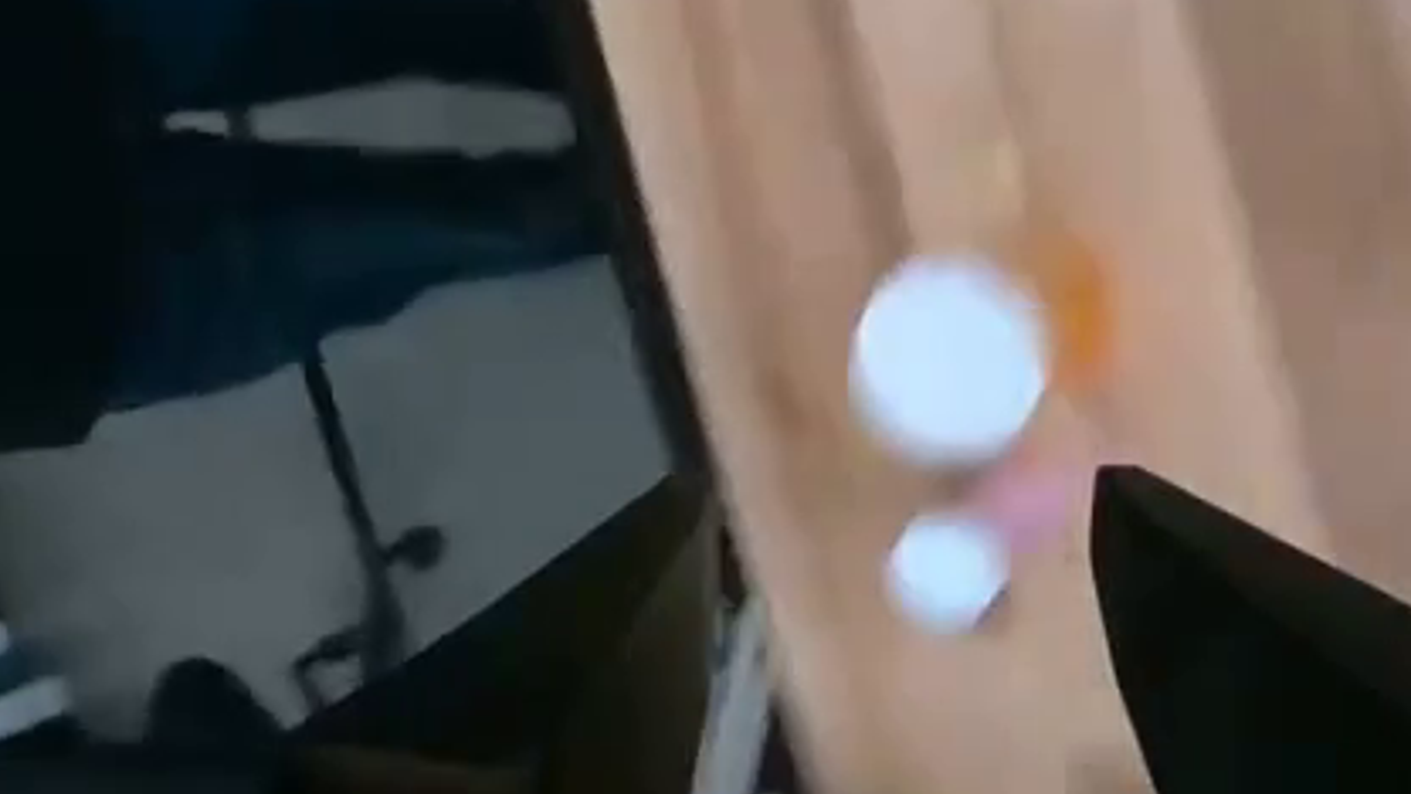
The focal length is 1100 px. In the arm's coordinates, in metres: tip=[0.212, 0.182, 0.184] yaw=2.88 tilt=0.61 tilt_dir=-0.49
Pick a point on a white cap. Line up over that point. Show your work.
White cap: pixel (948, 374)
Where the gripper would land: (1312, 252)
Error right in the picture ≈ -0.063 m
Error up in the picture ≈ -0.025 m
Picture right, in the arm's axes = (cos(yaw), sin(yaw)) = (cos(2.88), sin(2.88)) = (-0.966, 0.259)
Picture up, in the arm's axes = (-sin(yaw), cos(yaw)) = (-0.259, -0.966)
Move = error right * picture right + error up * picture up = -0.063 * (-0.966, 0.259) + (-0.025) * (-0.259, -0.966) = (0.067, 0.008) m
New position = tip + move = (0.212, 0.182) + (0.067, 0.008) = (0.279, 0.190) m
Length of the move = sqrt(0.067^2 + 0.008^2) = 0.067 m
Lined up before the move (within 0.02 m)? 0.067 >= 0.02, so no
